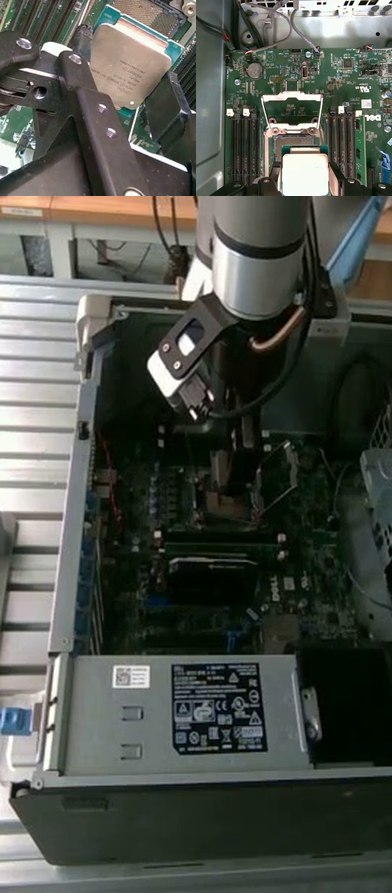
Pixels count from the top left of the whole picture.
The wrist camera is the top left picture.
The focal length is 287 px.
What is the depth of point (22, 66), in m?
0.099
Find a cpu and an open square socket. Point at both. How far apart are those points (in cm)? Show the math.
Cpu: pixel (133, 70), depth ≈ 14.7 cm
Open square socket: pixel (150, 4), depth ≈ 18.5 cm
Offset across the image ≈ 4.7 cm
Depth offset = 18.5 − 14.7 = 3.8 cm
Straight-line distance = √(offset across the image² + depth offset²) = √(4.7² + 3.8²) = 6.0 cm
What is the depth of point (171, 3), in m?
0.185
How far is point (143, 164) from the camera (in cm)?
8.5
